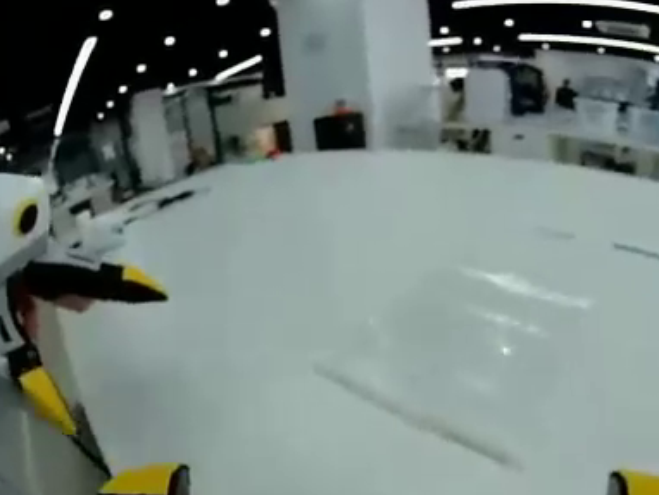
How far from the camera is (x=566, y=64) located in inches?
162.88

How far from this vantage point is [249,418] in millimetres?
247

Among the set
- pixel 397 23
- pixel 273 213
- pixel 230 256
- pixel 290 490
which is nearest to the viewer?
pixel 290 490

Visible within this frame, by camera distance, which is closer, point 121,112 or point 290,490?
point 290,490

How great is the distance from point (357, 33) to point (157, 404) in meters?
3.000

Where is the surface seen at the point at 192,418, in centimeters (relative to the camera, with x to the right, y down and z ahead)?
(-11.4, 12.9, 25.3)

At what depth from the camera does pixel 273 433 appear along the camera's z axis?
0.751 ft

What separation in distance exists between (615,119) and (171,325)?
2712 mm

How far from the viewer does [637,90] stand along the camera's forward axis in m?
3.527

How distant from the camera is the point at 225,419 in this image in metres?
0.247

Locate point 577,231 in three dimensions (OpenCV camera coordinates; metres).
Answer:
(0.362, -0.033, 0.451)

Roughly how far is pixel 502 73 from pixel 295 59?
1825 millimetres

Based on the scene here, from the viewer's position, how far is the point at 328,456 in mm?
205

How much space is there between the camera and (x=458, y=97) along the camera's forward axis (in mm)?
2639

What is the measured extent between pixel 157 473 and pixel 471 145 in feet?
9.543

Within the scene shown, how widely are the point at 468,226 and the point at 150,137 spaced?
5.430 m

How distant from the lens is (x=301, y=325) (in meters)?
0.352

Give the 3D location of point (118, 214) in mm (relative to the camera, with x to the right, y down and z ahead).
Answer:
(-782, -141, 1181)

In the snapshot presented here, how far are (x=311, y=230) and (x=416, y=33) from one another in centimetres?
317.6

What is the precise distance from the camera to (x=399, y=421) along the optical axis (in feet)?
0.722

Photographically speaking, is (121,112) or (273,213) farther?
(121,112)

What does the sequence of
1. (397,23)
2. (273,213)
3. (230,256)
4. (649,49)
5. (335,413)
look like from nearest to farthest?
1. (335,413)
2. (230,256)
3. (273,213)
4. (397,23)
5. (649,49)

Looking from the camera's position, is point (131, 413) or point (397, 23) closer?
point (131, 413)
